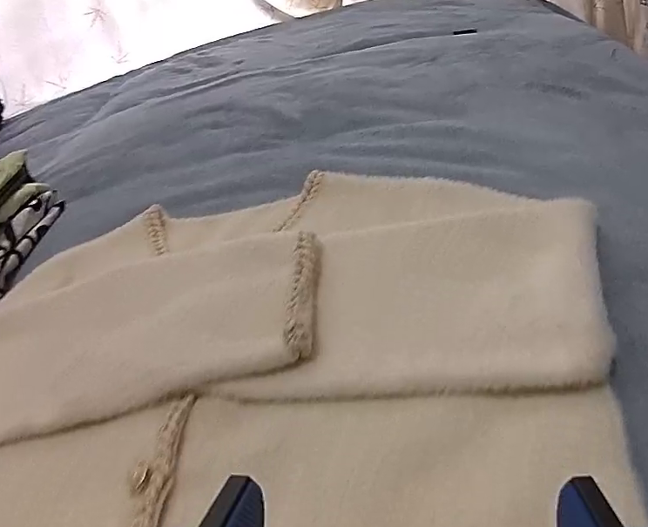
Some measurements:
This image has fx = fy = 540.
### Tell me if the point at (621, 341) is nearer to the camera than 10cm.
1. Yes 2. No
2

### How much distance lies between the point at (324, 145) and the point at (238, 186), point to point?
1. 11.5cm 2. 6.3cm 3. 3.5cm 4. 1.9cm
1

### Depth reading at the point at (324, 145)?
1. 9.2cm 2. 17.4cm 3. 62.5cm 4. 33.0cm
3

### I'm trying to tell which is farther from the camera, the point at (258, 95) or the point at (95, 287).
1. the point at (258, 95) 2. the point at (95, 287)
1

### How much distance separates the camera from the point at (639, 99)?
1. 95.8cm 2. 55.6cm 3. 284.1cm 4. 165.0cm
2

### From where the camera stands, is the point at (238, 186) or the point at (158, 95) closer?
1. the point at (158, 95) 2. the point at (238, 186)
2

